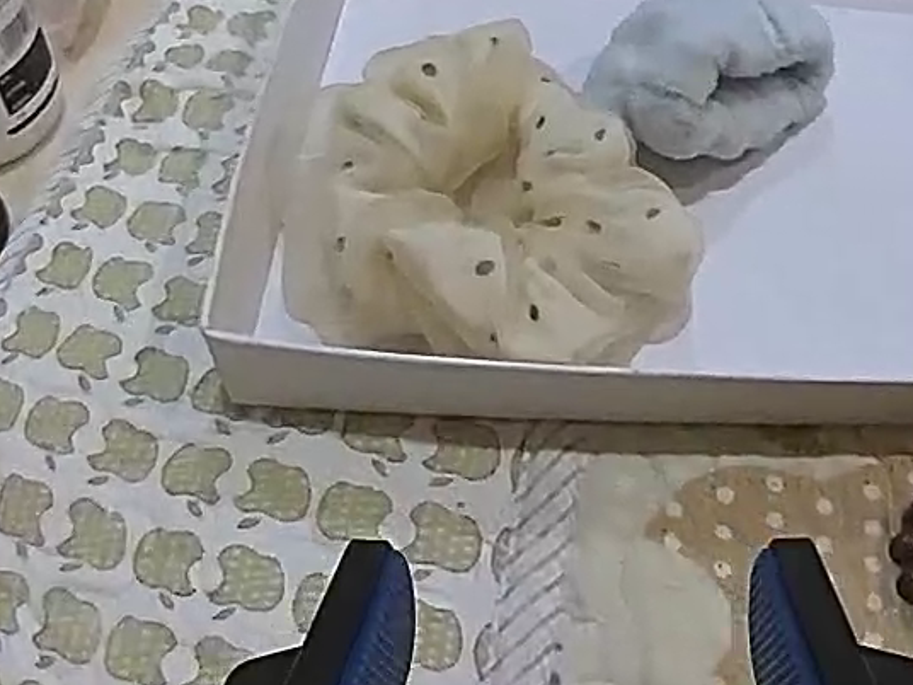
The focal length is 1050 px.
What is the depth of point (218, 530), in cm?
25.3
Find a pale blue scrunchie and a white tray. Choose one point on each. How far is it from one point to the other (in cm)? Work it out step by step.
Pale blue scrunchie: at (721, 65), depth ≈ 29.9 cm
White tray: at (844, 282), depth ≈ 30.6 cm
Gap across the image ≈ 7.3 cm
Depth gap = 30.6 - 29.9 = 0.7 cm
Total distance = √(gap across the image² + depth gap²) = √(7.3² + 0.7²) = 7.3 cm
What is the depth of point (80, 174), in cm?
32.3
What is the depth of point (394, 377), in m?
0.255
